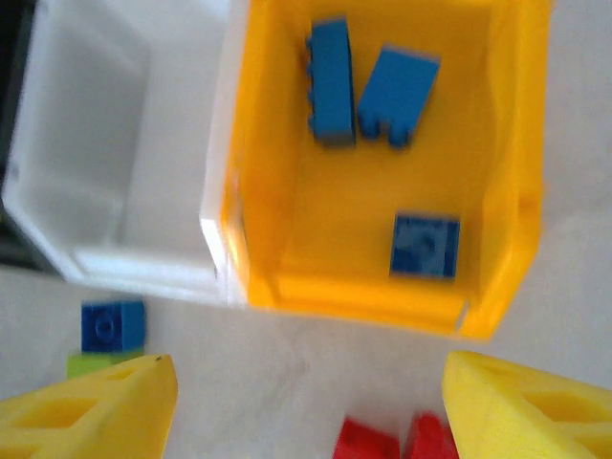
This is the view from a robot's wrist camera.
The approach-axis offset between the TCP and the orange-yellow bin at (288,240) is 0.130 meters.
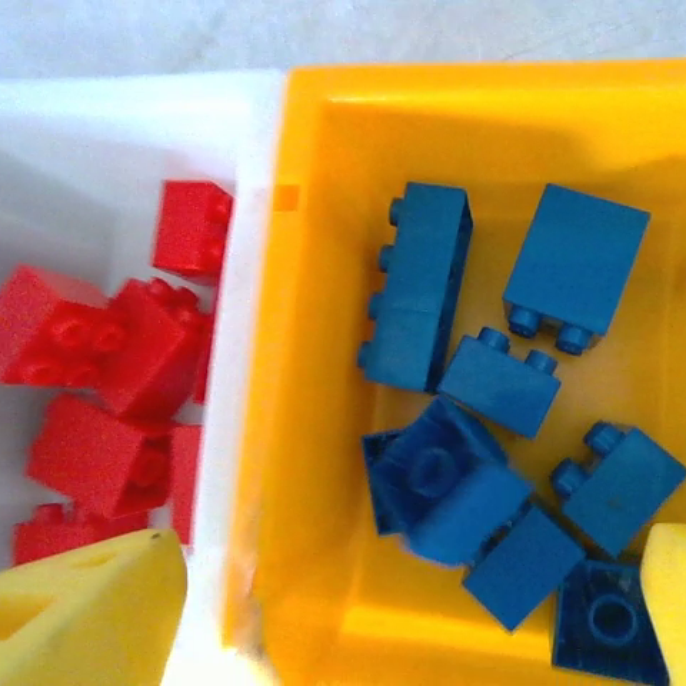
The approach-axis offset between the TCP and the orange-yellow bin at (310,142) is 0.076 meters.
